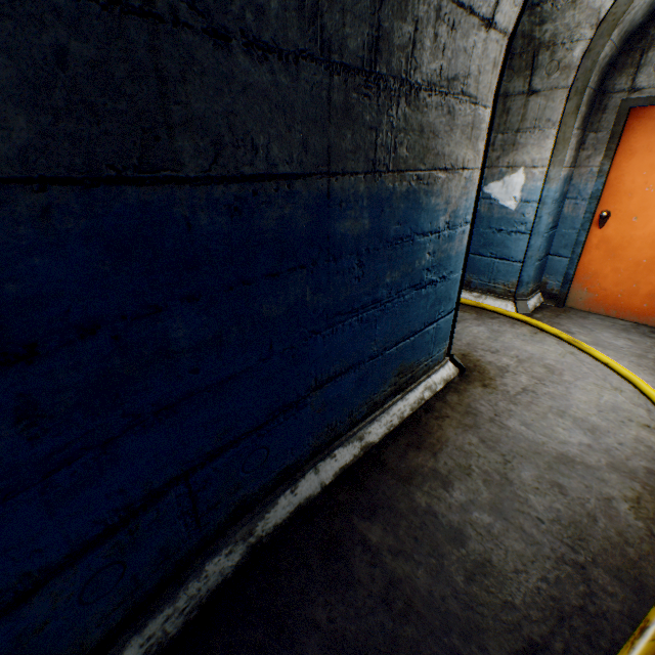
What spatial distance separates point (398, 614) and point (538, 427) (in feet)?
5.17

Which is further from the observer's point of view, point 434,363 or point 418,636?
point 434,363

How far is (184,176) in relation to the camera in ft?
2.92

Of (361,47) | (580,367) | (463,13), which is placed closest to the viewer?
(361,47)

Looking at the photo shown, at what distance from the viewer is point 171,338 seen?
999 mm

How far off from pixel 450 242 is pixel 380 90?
110cm

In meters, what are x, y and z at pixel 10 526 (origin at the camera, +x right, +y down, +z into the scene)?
(-0.76, 0.48, 0.79)

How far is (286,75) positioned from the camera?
1.02 metres

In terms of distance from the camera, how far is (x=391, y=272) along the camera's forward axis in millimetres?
1774

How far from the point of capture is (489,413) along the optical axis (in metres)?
2.39

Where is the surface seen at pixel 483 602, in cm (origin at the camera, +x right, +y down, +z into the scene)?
(65, 114, 136)

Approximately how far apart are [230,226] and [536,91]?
3.76 meters

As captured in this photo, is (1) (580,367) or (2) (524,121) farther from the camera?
(2) (524,121)

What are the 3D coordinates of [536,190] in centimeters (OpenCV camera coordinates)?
(222, -145, 347)

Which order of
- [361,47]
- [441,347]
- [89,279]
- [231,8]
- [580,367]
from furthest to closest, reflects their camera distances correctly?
[580,367]
[441,347]
[361,47]
[231,8]
[89,279]

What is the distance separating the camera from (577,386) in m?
2.68

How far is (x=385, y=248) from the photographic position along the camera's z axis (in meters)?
1.67

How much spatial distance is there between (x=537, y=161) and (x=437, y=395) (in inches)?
107

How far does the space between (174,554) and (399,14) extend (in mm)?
2230

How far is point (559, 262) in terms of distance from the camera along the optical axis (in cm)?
402

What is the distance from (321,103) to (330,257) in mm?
549

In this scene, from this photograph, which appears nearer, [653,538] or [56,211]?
[56,211]

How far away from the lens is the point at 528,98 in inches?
129
